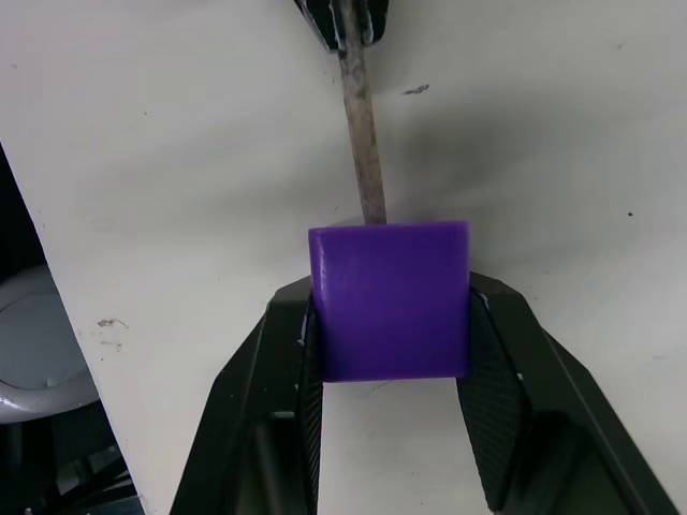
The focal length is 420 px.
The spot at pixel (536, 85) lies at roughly 9.5 centimeters from the camera.
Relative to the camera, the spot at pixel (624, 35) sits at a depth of 9.3 centimeters.
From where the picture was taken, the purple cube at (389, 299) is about 7.5 centimeters away.
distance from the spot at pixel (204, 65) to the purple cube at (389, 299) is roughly 7.2 centimeters
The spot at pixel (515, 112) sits 9.6 centimeters from the camera.
